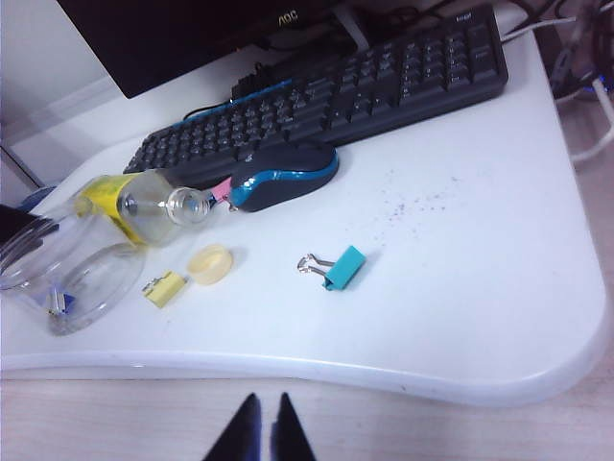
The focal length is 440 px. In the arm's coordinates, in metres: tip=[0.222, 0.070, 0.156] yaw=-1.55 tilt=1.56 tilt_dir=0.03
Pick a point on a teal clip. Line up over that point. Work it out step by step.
Teal clip: pixel (343, 269)
Going straight down, the gripper lands: below the picture
Gap right in the picture ≈ -0.006 m
Gap up in the picture ≈ 0.134 m
Picture right, in the arm's axes = (cos(yaw), sin(yaw)) = (cos(-1.55), sin(-1.55)) = (0.021, -1.000)
Picture up, in the arm's axes = (-sin(yaw), cos(yaw)) = (1.000, 0.021)
Move = gap right × picture right + gap up × picture up = -0.006 × (0.021, -1.000) + 0.134 × (1.000, 0.021) = (0.134, 0.009) m
Target = tip + move = (0.222, 0.070) + (0.134, 0.009) = (0.356, 0.079) m
Length of the move = √(0.134² + 0.009²) = 0.134 m
Lined up to begin with (within 0.02 m)? 0.134 ≥ 0.02, so no
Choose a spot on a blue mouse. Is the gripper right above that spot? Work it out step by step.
Blue mouse: pixel (280, 173)
Going straight down, the gripper lands: below the picture
Gap right in the picture ≈ -0.045 m
Gap up in the picture ≈ 0.250 m
Picture right, in the arm's axes = (cos(yaw), sin(yaw)) = (cos(-1.55), sin(-1.55)) = (0.021, -1.000)
Picture up, in the arm's axes = (-sin(yaw), cos(yaw)) = (1.000, 0.021)
Move = gap right × picture right + gap up × picture up = -0.045 × (0.021, -1.000) + 0.250 × (1.000, 0.021) = (0.249, 0.050) m
Target = tip + move = (0.222, 0.070) + (0.249, 0.050) = (0.471, 0.120) m
Length of the move = √(0.249² + 0.050²) = 0.254 m
Lined up (within 0.02 m)? 0.254 ≥ 0.02, so no
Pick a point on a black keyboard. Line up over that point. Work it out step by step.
Black keyboard: pixel (425, 74)
Going straight down, the gripper lands: below the picture
Gap right in the picture ≈ 0.087 m
Gap up in the picture ≈ 0.318 m
Picture right, in the arm's axes = (cos(yaw), sin(yaw)) = (cos(-1.55), sin(-1.55)) = (0.021, -1.000)
Picture up, in the arm's axes = (-sin(yaw), cos(yaw)) = (1.000, 0.021)
Move = gap right × picture right + gap up × picture up = 0.087 × (0.021, -1.000) + 0.318 × (1.000, 0.021) = (0.320, -0.080) m
Target = tip + move = (0.222, 0.070) + (0.320, -0.080) = (0.542, -0.010) m
Length of the move = √(0.320² + (-0.080)²) = 0.330 m
Lined up to begin with (within 0.02 m)? 0.330 ≥ 0.02, so no
